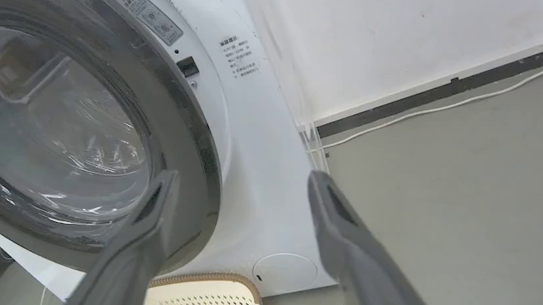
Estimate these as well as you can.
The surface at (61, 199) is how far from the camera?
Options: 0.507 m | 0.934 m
0.507 m
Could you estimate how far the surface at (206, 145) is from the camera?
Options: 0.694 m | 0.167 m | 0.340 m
0.340 m
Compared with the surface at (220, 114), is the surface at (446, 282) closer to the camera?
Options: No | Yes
No
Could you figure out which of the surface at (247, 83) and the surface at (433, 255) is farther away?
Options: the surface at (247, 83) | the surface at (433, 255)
the surface at (433, 255)
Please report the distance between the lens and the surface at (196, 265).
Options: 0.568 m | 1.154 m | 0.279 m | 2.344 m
0.568 m
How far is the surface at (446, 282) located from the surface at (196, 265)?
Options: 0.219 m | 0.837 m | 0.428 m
0.428 m
